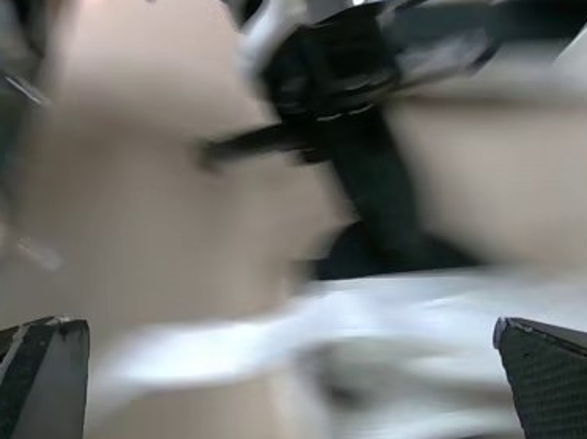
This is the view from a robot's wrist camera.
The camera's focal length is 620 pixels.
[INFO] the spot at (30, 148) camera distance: 32.7 cm
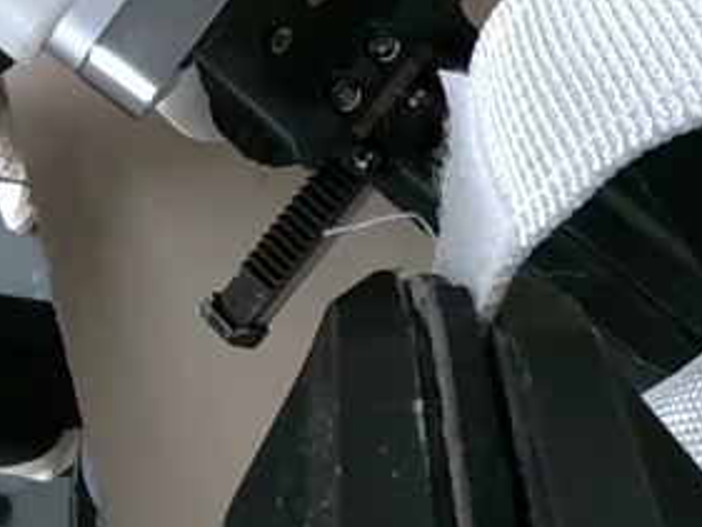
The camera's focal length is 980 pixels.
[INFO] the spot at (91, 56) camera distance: 12.0 cm
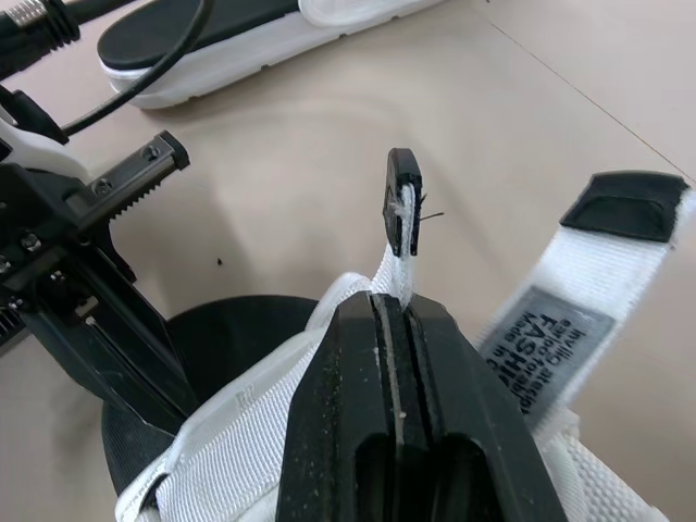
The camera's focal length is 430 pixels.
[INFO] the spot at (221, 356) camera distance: 16.0 cm
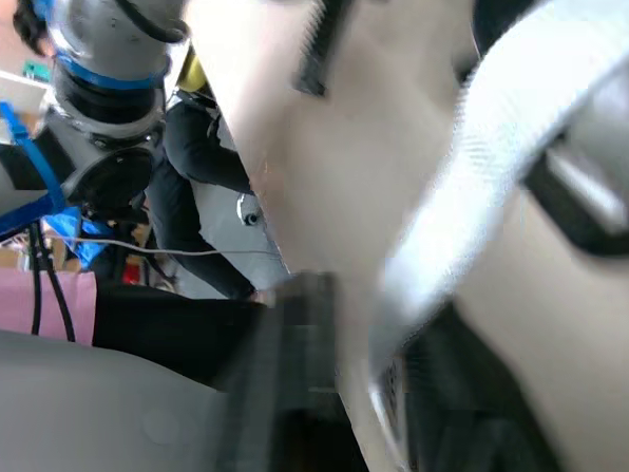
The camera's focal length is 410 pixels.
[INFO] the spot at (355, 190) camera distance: 20.4 cm
